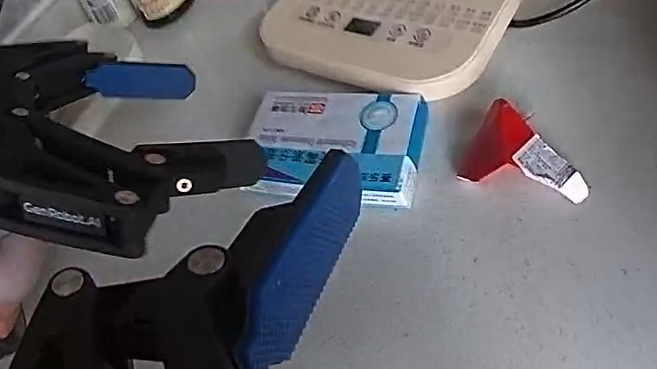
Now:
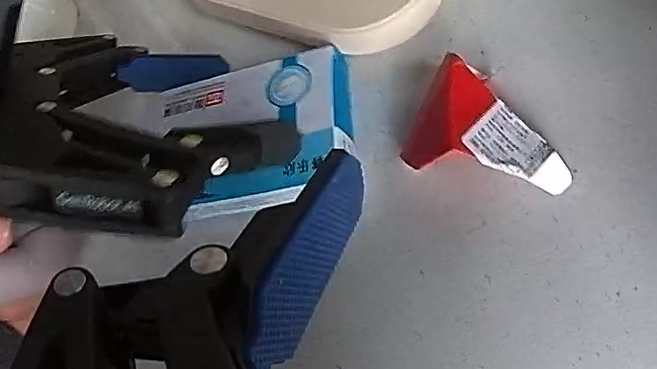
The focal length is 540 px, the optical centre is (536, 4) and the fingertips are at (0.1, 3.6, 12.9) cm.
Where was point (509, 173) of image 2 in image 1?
[544, 184]
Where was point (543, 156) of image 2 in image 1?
[568, 174]
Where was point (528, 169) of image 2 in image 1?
[558, 182]
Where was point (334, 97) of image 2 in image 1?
[412, 130]
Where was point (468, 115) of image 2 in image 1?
[515, 143]
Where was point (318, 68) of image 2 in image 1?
[404, 107]
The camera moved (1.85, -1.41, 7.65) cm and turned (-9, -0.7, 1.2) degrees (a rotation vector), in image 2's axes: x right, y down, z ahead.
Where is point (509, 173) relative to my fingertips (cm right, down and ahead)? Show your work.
In image 1: (544, 184)
Lens distortion: small
Corrected for the turn = (544, 184) rotated by (9, 0.7, -1.2) degrees = (553, 94)
Disparity in y = 94 - 173 = -79 px
Pixels from centre = 94 - 4 = 90 px
Depth = (focal length * move down - pixels from centre * move ahead) / disparity = (540 * (-1.41) - 90 * 7.65) / (-79) = (-761.4 - 688.5) / (-79) = -1449.9 / (-79) = 18.4 cm
Right of the camera = (x - centre x) * depth / focal length = (509 - 536) * 18.4 / 540 = -0.9 cm
Down from the camera = (y - centre y) * depth / focal length = (173 - 4) * 18.4 / 540 = 5.8 cm
From the fingertips = (right, down, depth) - fingertips = (-0.9, 5.8, 18.4) - (0.1, 3.6, 12.9) = (-1.0, 2.2, 5.5) cm
Between the fingers? no
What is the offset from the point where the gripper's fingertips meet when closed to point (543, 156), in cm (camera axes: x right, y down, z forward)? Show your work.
In image 1: (568, 174)
Lens distortion: small
Corrected for the turn = (568, 174) rotated by (9, 0.7, -1.2) degrees = (576, 84)
Disparity in y = 84 - 156 = -72 px
Pixels from centre = 84 - 4 = 80 px
Depth = (focal length * move down - pixels from centre * move ahead) / disparity = (540 * (-1.41) - 80 * 7.65) / (-72) = (-761.4 - 612) / (-72) = -1373.4 / (-72) = 19.1 cm
Right of the camera ~ 0.3 cm
Down from the camera ~ 5.5 cm
From the fingertips = (right, down, depth) - fingertips = (0.3, 5.5, 19.1) - (0.1, 3.6, 12.9) = (0.2, 1.9, 6.2) cm
Between the fingers? no
